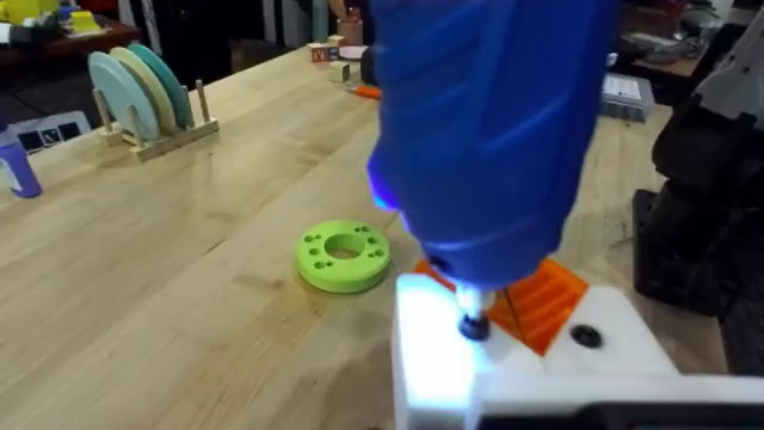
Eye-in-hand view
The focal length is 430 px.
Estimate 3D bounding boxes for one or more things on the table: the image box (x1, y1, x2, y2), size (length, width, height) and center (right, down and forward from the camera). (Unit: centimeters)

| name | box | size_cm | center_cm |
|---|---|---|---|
| green round disc | [296, 220, 390, 294] | [8.5, 7.9, 2.1] | [-3.7, 4.2, 40.8] |

